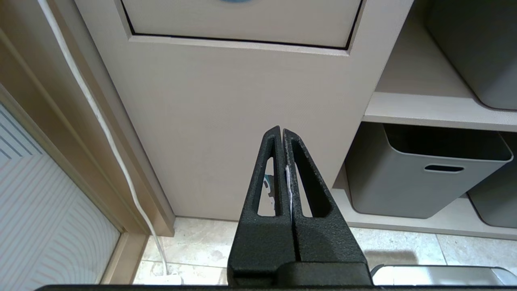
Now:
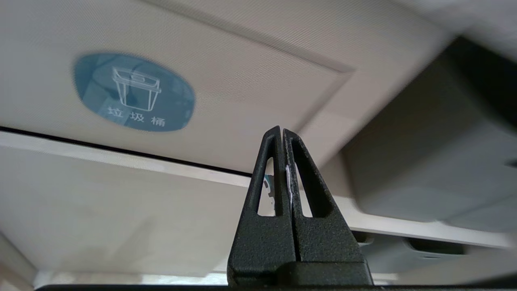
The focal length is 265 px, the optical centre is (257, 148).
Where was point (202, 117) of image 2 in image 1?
out of view
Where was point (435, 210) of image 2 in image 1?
out of view
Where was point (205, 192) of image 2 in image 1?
[300, 60]
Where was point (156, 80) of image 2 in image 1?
out of view
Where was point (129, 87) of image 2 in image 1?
out of view
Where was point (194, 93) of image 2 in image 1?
out of view
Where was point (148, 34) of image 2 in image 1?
out of view
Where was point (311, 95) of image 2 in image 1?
out of view
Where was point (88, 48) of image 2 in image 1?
out of view
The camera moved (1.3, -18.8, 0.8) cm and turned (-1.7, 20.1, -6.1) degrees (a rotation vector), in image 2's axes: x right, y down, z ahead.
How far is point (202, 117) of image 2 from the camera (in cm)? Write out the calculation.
In image 1: out of view, so can't triangulate
Estimated depth ≈ 24.5 cm
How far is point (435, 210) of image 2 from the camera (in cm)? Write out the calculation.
In image 1: out of view, so can't triangulate
Estimated depth ≈ 55.1 cm
